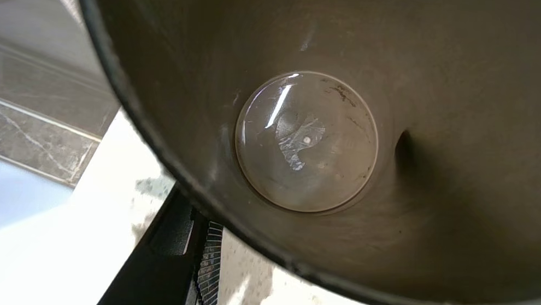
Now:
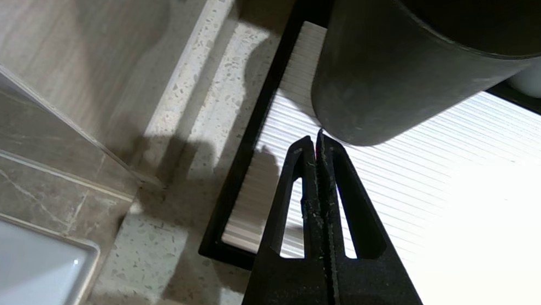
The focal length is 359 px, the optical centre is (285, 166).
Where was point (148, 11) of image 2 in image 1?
out of view
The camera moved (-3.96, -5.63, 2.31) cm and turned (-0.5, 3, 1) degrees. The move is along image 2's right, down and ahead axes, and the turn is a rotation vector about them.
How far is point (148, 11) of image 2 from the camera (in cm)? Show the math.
Same point in image 1: out of view, so can't triangulate
Depth ≈ 16.3 cm
